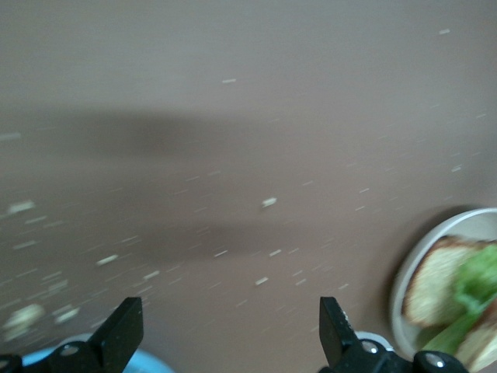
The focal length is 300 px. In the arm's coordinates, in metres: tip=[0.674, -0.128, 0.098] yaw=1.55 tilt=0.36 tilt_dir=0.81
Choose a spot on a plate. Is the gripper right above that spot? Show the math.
Plate: pixel (477, 224)
Where the gripper would land: (207, 226)
Error right in the picture ~ 0.313 m
Error up in the picture ~ -0.045 m
Picture right, in the arm's axes = (cos(yaw), sin(yaw)) = (cos(1.55), sin(1.55)) = (0.021, 1.000)
Picture up, in the arm's axes = (-sin(yaw), cos(yaw)) = (-1.000, 0.021)
Move = error right * picture right + error up * picture up = 0.313 * (0.021, 1.000) + (-0.045) * (-1.000, 0.021) = (0.052, 0.312) m
Goal = tip + move = (0.674, -0.128) + (0.052, 0.312) = (0.726, 0.184) m
Length of the move = sqrt(0.052**2 + 0.312**2) = 0.316 m
Lined up (within 0.02 m)? 0.316 >= 0.02, so no
